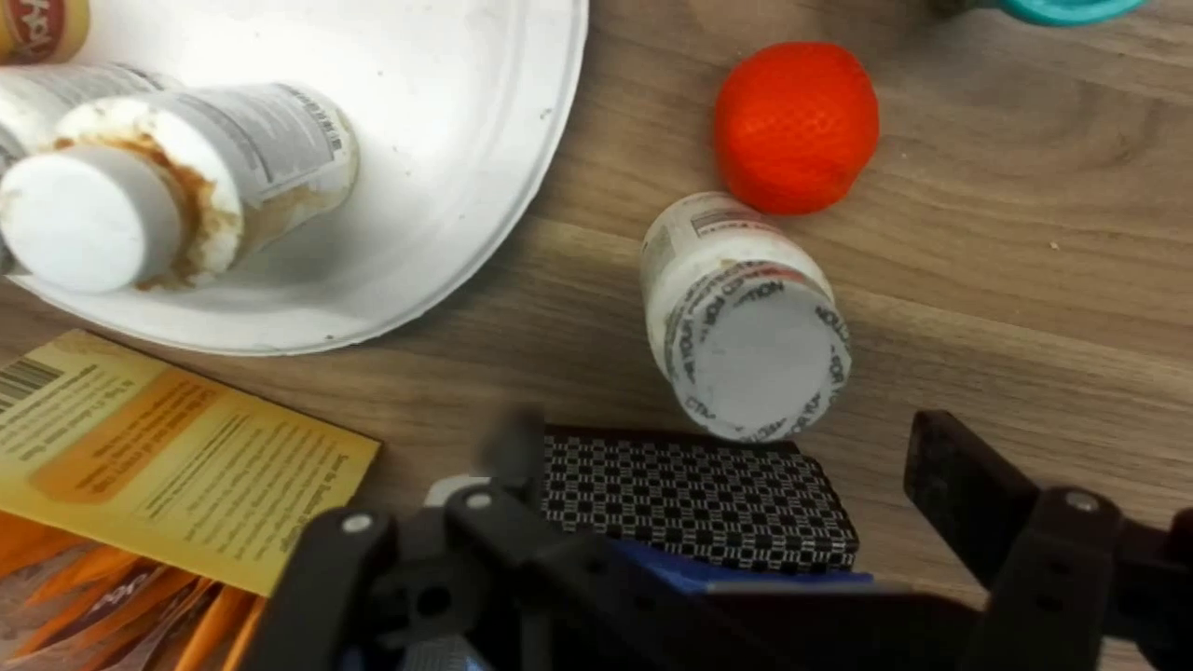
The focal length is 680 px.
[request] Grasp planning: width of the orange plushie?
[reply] Roughly 4.3 centimetres.
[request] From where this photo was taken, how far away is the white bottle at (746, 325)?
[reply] Estimated at 13.8 centimetres.
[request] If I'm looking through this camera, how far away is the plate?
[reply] Its depth is about 20.7 centimetres.
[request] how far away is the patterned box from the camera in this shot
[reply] Roughly 20.8 centimetres.
